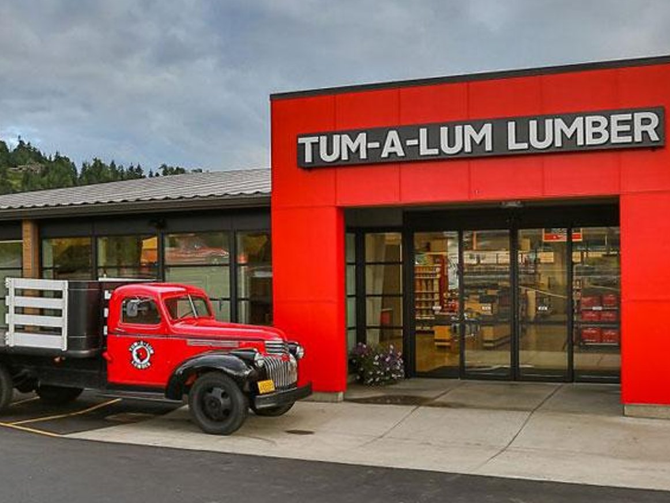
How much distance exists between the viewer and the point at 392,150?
12.6 m

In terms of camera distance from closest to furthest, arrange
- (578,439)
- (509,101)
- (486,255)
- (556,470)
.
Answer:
(556,470), (578,439), (509,101), (486,255)

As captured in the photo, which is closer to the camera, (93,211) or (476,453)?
(476,453)

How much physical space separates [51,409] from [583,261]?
30.8 feet

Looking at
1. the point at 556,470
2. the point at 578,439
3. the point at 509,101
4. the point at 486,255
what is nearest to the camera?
the point at 556,470

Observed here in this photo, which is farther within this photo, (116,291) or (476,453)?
(116,291)

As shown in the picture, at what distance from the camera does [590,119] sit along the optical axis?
11567 millimetres

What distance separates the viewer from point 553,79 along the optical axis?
11.9 m

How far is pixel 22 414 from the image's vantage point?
11.9 m

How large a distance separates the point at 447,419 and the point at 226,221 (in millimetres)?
5879

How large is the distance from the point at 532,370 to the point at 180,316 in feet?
22.3

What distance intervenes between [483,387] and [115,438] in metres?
6.61

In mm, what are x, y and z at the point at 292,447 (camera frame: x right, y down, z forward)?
(-521, 2375, 9590)

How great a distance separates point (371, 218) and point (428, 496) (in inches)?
339

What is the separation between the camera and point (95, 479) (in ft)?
25.9

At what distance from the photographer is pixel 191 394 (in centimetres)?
1047

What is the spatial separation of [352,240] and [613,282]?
15.6ft

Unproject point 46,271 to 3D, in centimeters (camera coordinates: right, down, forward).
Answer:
(-617, 42, 1685)

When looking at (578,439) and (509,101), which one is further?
(509,101)

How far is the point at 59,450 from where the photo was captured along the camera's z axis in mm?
9306

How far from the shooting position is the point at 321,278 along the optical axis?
13.1 meters

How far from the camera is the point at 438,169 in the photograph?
12.4 meters

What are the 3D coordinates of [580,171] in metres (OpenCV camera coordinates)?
(3.56, -1.16, 11.70)
